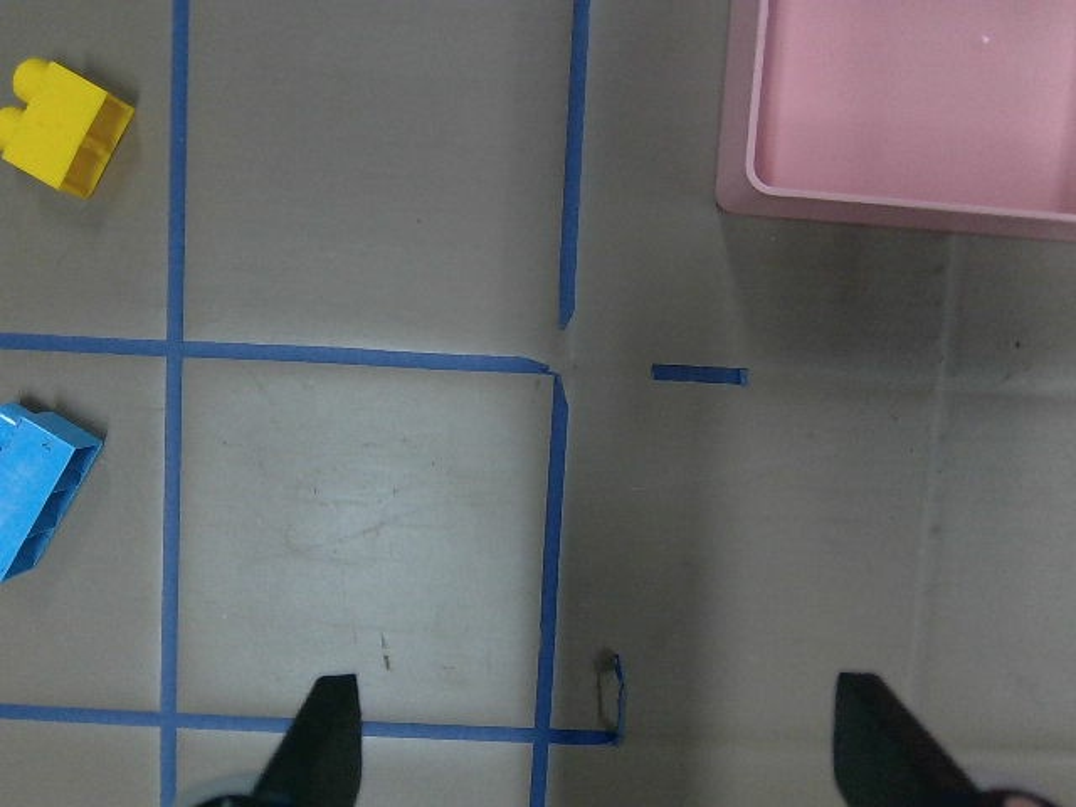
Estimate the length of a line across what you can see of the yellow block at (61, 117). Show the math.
Real size ≈ 6.3 cm
Edge pixels: (31, 175), (83, 77)
Apparent size = √((83 − 31)² + (175 − 77)²) = 111 px
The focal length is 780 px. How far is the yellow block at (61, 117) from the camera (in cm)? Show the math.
Distance from the camera = focal length × real size ÷ apparent size = 780 × 6.3 ÷ 111 = 44.3 cm
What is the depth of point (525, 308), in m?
0.480
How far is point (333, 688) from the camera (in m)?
0.137
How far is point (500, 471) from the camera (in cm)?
48.8
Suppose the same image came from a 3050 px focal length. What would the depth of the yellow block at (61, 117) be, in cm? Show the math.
Distance from the camera = focal length × real size ÷ apparent size = 3050 × 6.3 ÷ 111 = 173.1 cm
